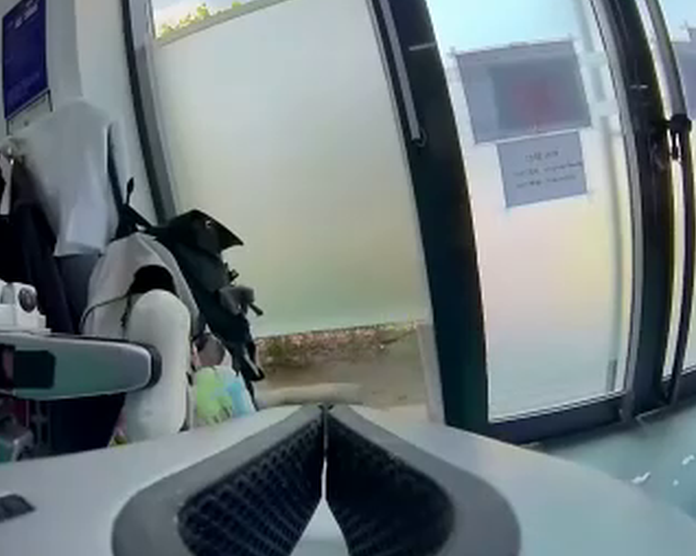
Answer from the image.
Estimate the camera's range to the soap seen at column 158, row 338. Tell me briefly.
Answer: Around 169 mm.
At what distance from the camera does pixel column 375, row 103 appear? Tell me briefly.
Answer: Looks like 1001 mm.
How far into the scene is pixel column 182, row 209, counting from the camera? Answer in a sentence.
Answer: It's roughly 1172 mm from the lens.
